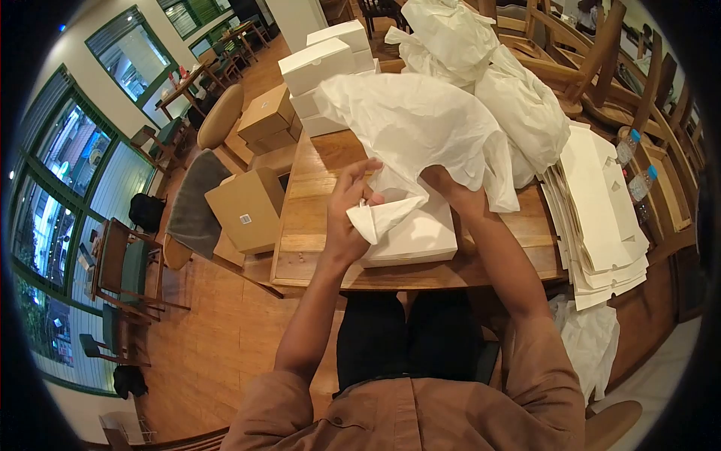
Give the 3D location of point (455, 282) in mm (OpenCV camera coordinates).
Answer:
(164, 103, 372)

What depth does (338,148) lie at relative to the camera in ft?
1.865

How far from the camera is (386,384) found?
1.118 ft

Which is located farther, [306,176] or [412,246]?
[306,176]

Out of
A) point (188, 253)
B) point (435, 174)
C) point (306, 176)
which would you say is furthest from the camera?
point (188, 253)

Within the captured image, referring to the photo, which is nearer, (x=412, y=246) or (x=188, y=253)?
(x=412, y=246)

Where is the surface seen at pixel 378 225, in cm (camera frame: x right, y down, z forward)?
(1.9, 0.3, 25.0)

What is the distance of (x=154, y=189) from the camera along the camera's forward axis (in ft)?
6.755

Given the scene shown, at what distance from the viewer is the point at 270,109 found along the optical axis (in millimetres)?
872

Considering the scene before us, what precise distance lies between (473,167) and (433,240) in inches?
4.88

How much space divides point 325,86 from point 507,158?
0.282 metres

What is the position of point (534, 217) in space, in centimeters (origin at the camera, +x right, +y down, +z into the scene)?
(35.6, -1.2, 37.9)

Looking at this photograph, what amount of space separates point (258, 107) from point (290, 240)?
2.726 feet

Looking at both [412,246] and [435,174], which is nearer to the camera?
[435,174]

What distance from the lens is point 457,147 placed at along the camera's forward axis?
0.281 metres

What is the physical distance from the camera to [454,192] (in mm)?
303

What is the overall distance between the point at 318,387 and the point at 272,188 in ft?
3.406

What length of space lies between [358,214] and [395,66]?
0.782 m

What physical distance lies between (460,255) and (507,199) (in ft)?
0.500

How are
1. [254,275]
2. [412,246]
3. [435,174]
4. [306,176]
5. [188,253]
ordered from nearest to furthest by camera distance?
1. [435,174]
2. [412,246]
3. [306,176]
4. [188,253]
5. [254,275]

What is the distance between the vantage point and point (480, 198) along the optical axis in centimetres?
29.9

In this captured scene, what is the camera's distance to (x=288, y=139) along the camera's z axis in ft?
3.193

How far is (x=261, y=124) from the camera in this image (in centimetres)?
89.7
